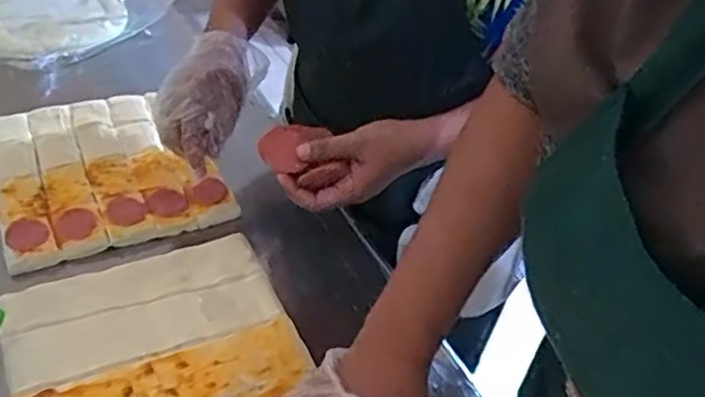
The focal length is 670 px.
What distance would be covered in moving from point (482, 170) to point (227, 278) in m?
0.323

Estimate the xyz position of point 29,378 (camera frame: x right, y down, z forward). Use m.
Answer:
(-0.275, 0.153, 0.557)

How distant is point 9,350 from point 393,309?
0.356 metres

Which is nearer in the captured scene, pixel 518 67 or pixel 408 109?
pixel 518 67

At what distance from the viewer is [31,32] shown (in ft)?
3.580

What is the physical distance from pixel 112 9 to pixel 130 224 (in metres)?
0.650

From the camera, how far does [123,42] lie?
1.171 metres

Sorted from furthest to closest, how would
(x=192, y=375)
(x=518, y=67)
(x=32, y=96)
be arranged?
(x=32, y=96)
(x=192, y=375)
(x=518, y=67)

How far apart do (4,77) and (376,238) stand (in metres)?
0.734

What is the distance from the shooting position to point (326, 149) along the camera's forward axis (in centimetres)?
60.1

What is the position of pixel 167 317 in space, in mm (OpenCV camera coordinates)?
(-176, 113, 632)

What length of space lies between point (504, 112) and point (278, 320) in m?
0.308

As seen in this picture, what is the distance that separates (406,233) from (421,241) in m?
0.315

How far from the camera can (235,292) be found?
0.665 m

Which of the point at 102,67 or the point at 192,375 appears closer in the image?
the point at 192,375

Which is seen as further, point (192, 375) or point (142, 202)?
point (142, 202)

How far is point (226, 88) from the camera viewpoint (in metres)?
0.676

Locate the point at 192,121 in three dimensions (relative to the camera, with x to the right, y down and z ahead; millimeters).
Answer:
(-162, -78, 669)

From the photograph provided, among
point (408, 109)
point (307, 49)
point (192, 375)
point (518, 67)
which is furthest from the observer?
point (307, 49)

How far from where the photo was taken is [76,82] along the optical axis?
1.095 m

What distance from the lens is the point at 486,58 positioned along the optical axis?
0.620 meters

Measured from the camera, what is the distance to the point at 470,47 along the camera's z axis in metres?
0.638

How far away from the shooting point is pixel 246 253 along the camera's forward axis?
0.704 metres
